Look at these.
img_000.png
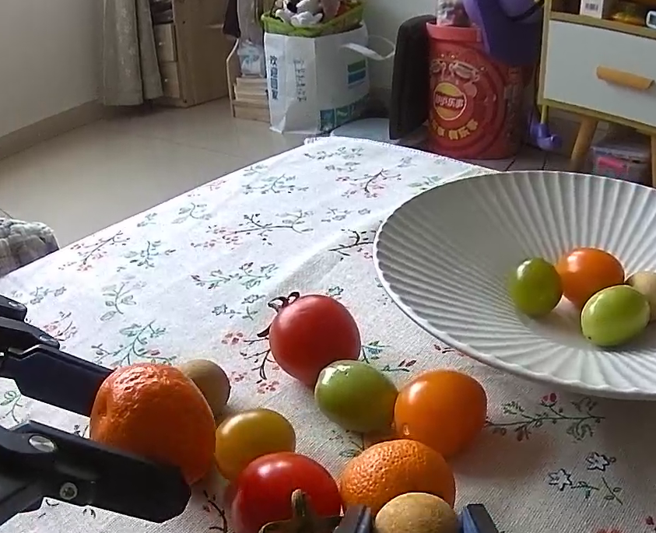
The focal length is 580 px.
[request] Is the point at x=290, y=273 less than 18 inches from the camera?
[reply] yes
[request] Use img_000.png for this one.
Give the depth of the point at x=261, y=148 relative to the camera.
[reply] 64.8 inches
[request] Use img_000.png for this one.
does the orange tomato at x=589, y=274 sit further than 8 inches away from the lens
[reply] yes
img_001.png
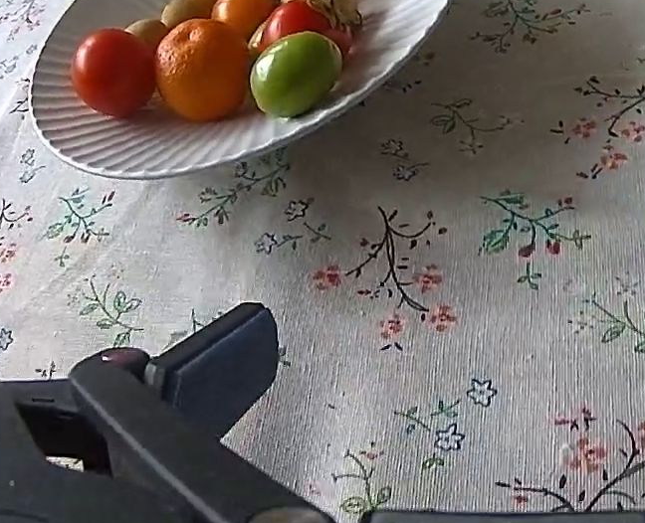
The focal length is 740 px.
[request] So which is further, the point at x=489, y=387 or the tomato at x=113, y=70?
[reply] the tomato at x=113, y=70
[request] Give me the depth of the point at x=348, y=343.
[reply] 9.8 inches
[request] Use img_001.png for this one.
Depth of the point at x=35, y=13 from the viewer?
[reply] 18.1 inches
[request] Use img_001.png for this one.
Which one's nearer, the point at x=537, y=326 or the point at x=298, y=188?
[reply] the point at x=537, y=326
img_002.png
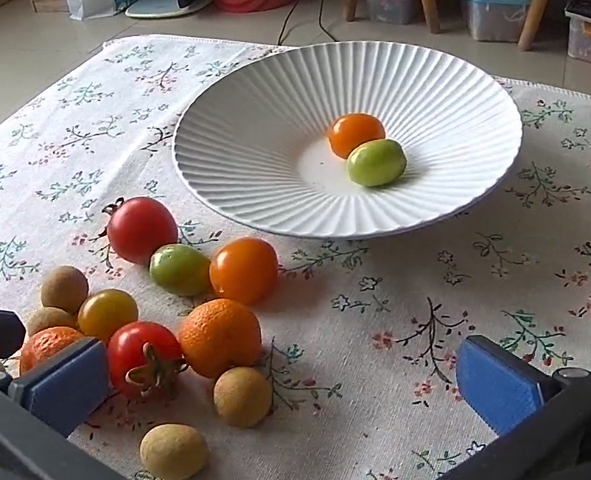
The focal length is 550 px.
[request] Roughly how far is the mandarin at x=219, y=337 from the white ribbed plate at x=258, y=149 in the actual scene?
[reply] 6.0 inches
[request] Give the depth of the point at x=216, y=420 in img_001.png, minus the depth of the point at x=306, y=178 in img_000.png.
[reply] -14.2 inches
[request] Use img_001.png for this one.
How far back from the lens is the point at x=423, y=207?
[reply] 10.7 inches
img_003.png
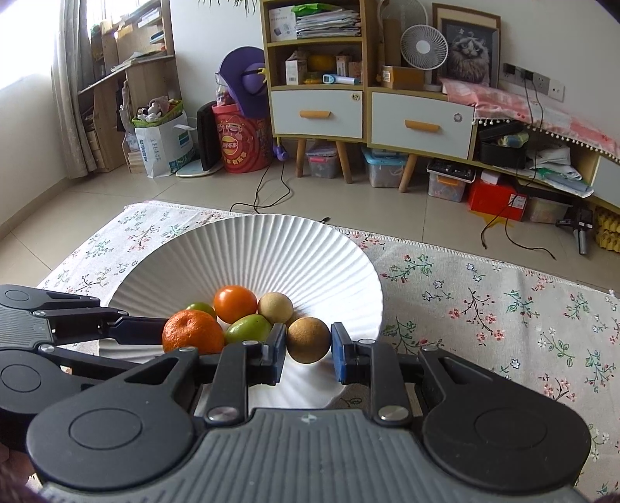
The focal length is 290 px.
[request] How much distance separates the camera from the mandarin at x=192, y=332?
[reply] 6.3 inches
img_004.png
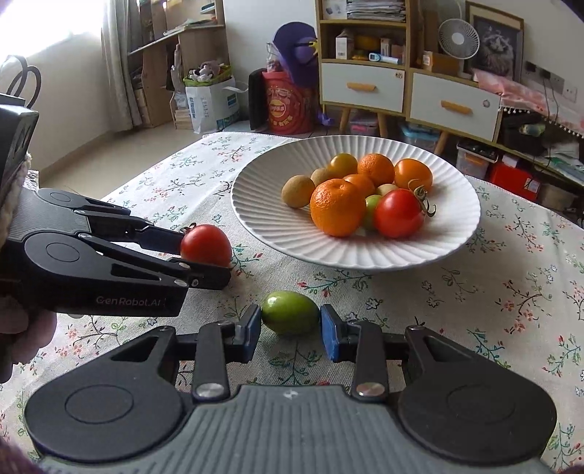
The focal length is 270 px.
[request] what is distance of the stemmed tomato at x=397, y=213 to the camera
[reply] 6.7 inches
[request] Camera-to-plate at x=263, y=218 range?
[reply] 7.8 inches
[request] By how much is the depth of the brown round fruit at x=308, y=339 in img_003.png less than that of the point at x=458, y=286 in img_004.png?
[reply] 1.8 inches
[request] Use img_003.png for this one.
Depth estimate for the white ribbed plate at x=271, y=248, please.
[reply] 10.1 inches
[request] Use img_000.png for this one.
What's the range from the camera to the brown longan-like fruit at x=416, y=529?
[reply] 4.7 inches
